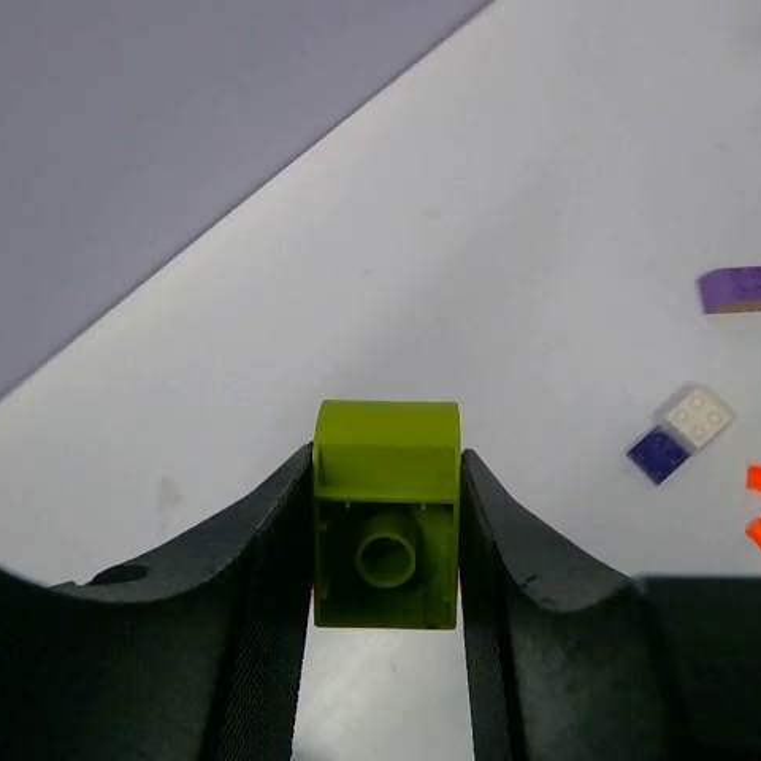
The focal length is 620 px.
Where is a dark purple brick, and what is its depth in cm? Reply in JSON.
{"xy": [657, 457], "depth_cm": 45.4}
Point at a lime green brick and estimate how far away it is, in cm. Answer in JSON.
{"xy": [386, 516], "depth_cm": 13.7}
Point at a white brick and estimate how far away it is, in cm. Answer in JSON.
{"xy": [696, 417], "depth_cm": 46.2}
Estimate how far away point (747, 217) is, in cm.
53.7
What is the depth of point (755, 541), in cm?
43.3
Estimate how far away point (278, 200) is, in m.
0.582
